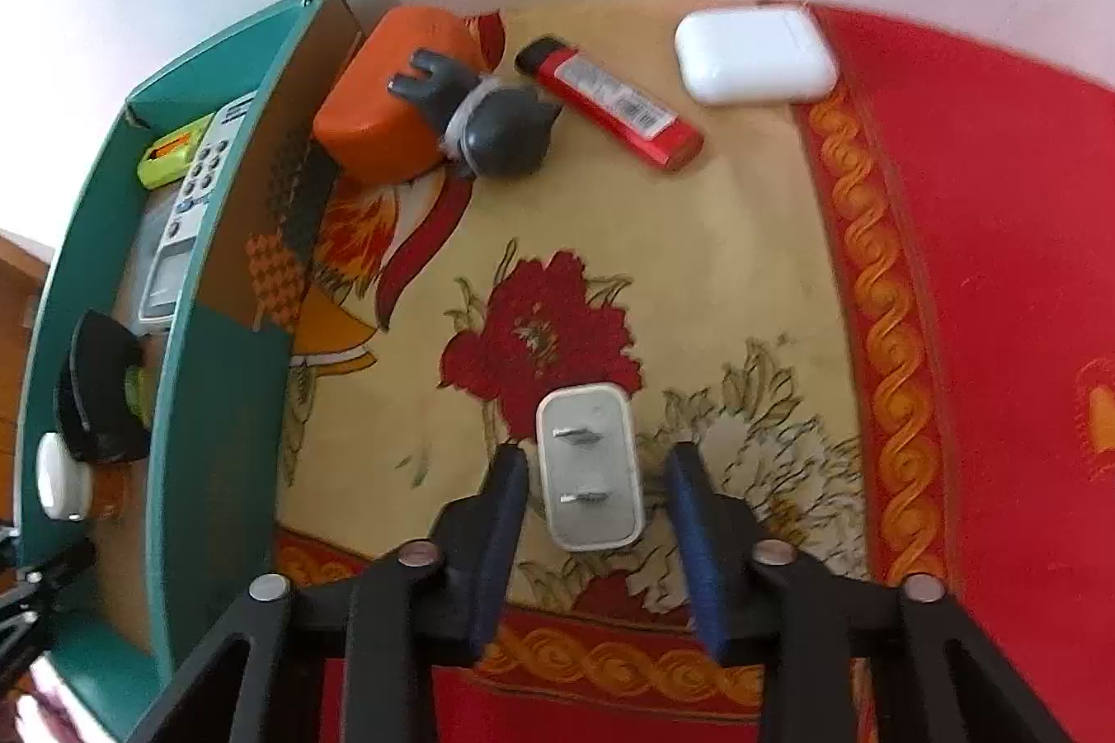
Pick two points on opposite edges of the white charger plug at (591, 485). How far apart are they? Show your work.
Physical size ≈ 4.2 cm
Endpoints: (579, 385), (599, 552)
Size in pixels = √((599 − 579)² + (552 − 385)²) = 168 px
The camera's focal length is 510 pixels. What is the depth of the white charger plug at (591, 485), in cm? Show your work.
Depth = focal length × physical size ÷ size in pixels = 510 × 4.2 ÷ 168 = 12.8 cm
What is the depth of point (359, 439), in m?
0.147
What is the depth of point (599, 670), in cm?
11.5
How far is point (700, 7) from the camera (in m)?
0.184
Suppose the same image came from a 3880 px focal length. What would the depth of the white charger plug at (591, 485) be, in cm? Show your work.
Depth = focal length × physical size ÷ size in pixels = 3880 × 4.2 ÷ 168 = 97.0 cm
